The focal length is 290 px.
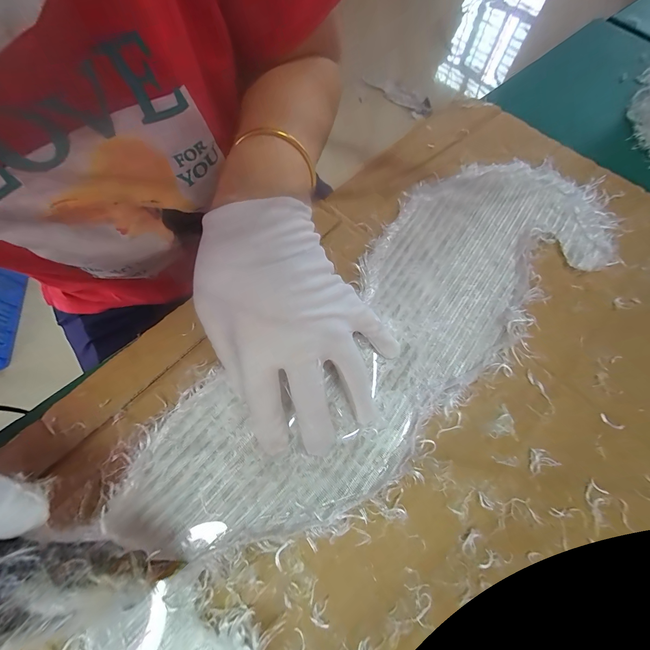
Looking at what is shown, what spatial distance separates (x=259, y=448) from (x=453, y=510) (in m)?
0.127

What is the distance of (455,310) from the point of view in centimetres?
22.2

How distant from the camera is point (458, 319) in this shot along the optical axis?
0.720 ft

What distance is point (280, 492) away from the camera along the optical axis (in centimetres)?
18.1

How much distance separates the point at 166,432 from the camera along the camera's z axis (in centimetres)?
18.9

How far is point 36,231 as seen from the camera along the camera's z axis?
19.5 centimetres

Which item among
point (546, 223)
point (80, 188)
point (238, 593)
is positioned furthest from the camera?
point (546, 223)

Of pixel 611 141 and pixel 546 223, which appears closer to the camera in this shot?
pixel 546 223

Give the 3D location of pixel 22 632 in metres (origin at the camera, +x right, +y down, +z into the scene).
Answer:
(-0.111, 0.113, 0.106)

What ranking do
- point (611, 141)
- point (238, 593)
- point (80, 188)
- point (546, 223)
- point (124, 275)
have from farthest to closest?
point (611, 141), point (124, 275), point (546, 223), point (80, 188), point (238, 593)

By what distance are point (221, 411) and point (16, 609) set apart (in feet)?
0.362

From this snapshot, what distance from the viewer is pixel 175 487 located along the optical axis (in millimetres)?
180

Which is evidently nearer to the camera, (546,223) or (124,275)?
(546,223)

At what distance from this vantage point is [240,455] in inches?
7.45

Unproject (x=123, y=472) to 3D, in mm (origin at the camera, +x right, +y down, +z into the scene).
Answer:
(-128, 94, 184)

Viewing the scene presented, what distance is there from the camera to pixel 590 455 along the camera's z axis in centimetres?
18.6

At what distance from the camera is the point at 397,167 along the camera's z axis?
13.10 inches

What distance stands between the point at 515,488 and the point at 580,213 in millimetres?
217

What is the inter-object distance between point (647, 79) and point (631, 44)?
0.115 m

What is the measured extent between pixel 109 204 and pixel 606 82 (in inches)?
22.63

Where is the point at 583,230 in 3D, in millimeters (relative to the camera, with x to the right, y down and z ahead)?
(207, -76, 231)

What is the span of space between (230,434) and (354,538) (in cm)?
9.9

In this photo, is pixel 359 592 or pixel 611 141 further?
pixel 611 141
